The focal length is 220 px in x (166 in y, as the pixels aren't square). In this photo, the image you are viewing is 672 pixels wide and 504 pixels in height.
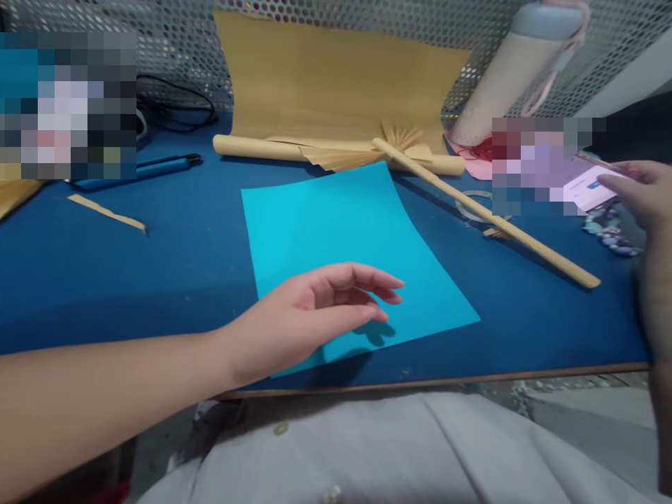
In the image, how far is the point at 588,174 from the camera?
0.322 metres

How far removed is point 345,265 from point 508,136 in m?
0.417

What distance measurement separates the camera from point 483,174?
37.6 centimetres

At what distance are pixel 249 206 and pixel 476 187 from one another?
36.5 cm

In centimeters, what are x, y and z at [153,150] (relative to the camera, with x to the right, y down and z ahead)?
(-28.4, -20.8, 35.5)

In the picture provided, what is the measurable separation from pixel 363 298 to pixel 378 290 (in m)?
0.018

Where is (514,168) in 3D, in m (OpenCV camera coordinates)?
(0.285, -0.175, 0.343)

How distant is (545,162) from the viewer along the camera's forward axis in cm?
33.0

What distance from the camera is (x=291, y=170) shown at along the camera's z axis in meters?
0.347

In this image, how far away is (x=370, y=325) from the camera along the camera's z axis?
0.210m

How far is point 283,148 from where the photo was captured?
33.8 cm

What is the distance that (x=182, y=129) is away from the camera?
39.5 centimetres

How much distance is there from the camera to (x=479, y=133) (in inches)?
16.25

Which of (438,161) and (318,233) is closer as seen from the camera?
(318,233)

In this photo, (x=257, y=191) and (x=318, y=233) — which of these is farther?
(x=257, y=191)

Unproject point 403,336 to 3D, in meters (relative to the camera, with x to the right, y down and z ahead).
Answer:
(0.064, 0.107, 0.205)

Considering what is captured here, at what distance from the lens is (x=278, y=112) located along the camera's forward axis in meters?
0.384

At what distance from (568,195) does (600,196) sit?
0.112 feet

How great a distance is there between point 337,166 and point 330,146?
60 millimetres

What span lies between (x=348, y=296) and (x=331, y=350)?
6.7 cm
